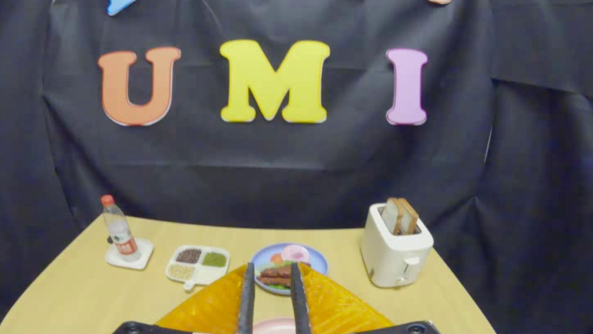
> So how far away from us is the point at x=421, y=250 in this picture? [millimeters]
521
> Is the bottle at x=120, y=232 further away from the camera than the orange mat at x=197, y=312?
Yes
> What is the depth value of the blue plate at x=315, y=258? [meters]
0.683
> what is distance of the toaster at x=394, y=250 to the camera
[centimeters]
53.0
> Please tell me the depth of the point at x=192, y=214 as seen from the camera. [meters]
0.898
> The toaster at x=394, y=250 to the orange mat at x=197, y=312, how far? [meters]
0.531
